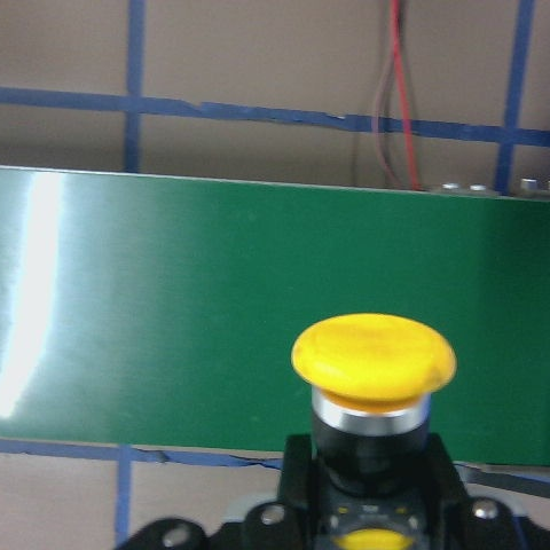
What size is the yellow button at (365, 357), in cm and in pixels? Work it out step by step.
True size ≈ 4.4 cm
Endpoints: (292, 353), (456, 364)
Apparent size = √((456 - 292)² + (364 - 353)²) = 164 px
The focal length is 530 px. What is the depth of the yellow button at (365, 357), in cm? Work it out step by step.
Distance from the camera = focal length × true size / apparent size = 530 × 4.4 / 164 = 14.2 cm
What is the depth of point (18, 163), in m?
0.336
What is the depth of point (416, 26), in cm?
32.4
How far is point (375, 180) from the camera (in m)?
0.341
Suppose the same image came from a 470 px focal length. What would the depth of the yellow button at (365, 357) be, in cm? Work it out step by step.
Distance from the camera = focal length × true size / apparent size = 470 × 4.4 / 164 = 12.6 cm
